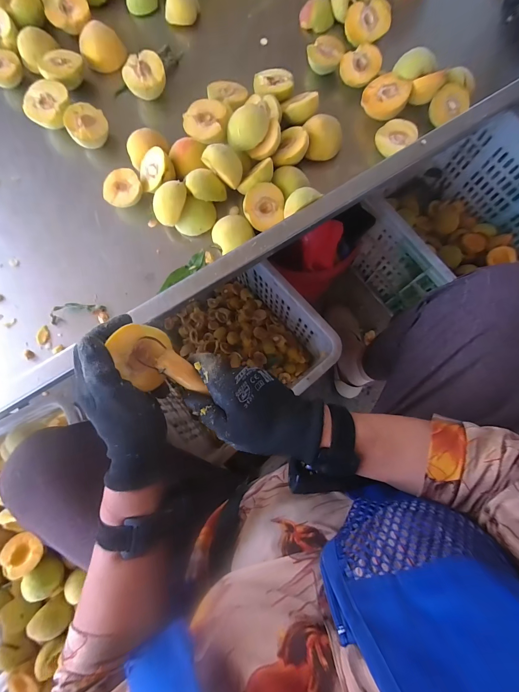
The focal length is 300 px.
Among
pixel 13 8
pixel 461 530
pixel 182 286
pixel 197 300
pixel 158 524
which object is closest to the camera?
pixel 461 530

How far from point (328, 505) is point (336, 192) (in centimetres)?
37.0

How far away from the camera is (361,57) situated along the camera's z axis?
444 millimetres

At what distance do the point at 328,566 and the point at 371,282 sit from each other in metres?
0.696

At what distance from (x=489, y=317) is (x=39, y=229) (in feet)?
1.989

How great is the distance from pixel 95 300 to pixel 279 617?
1.338ft

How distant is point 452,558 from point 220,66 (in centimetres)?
69.6

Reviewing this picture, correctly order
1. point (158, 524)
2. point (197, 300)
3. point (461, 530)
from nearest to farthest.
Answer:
point (461, 530)
point (158, 524)
point (197, 300)

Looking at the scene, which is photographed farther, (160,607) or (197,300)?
(197,300)

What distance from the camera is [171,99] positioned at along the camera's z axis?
48.6 cm

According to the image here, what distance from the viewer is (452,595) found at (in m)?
0.171

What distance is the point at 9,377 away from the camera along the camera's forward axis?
0.399 m

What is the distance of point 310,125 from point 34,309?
0.469m

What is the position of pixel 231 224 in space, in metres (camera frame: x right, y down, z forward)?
(-0.038, -0.164, 0.402)

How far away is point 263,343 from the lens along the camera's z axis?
711 millimetres

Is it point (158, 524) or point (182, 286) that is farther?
point (182, 286)

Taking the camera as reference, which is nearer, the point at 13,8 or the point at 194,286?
the point at 194,286

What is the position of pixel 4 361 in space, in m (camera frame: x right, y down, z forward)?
(-0.346, 0.021, 0.404)

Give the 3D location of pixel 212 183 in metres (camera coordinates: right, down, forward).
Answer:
(-0.063, -0.219, 0.402)

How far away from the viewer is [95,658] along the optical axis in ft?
0.768

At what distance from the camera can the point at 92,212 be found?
44.5 centimetres

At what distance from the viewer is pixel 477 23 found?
0.481m

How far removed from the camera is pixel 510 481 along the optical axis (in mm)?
237
